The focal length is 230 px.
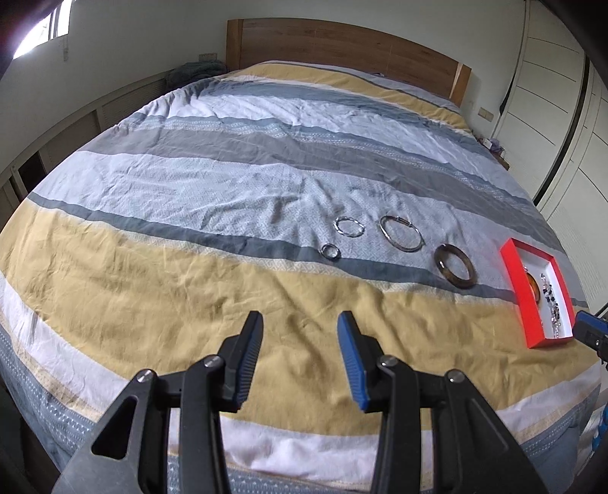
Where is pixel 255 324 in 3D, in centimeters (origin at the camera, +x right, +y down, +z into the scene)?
(-2.1, 3.3, 10.6)

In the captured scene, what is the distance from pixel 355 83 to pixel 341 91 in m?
0.183

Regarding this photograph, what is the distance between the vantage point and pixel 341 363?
0.631ft

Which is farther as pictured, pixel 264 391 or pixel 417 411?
pixel 264 391

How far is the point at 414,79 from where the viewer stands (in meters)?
1.198

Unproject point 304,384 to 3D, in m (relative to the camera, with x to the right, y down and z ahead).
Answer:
(0.003, 0.108, 0.174)

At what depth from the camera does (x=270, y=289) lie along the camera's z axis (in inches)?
9.17

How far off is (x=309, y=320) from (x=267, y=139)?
409 millimetres

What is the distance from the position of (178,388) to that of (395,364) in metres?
0.078

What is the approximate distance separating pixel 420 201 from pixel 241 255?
323mm

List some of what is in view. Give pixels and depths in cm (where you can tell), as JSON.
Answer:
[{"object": "small ring", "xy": [330, 252]}, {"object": "twisted silver bangle", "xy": [349, 227]}, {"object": "dark brown bangle", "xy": [460, 284]}, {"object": "red box", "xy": [517, 289]}, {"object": "thin silver bangle", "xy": [403, 248]}, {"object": "striped duvet", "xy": [198, 289], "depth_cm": 21.9}]

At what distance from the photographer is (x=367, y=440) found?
147 mm

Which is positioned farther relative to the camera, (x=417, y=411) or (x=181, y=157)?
(x=181, y=157)

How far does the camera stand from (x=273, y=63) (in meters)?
1.062

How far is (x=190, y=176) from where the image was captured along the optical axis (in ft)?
1.130

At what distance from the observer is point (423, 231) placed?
1.072 feet

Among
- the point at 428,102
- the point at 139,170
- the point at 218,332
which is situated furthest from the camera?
the point at 428,102

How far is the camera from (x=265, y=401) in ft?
0.537
